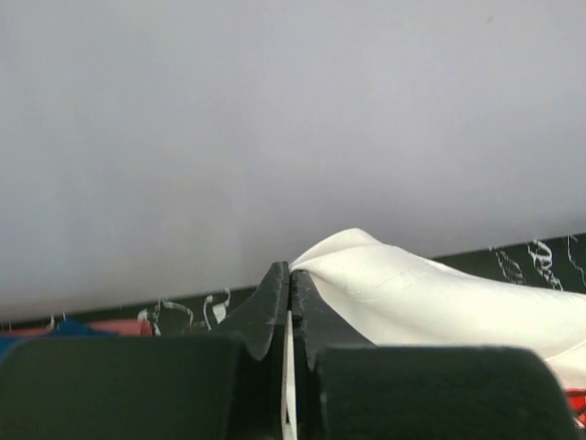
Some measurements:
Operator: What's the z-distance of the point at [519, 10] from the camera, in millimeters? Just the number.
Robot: 196
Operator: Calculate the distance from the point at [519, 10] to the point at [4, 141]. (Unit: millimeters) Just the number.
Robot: 279
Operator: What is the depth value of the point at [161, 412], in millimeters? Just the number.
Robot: 30
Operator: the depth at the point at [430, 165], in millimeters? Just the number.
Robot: 299
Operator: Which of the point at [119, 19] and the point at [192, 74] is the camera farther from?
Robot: point at [192, 74]
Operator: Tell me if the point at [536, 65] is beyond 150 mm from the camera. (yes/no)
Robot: Yes.
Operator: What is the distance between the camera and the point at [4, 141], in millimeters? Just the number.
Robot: 212
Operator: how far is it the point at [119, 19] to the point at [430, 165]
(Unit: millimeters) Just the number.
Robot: 226
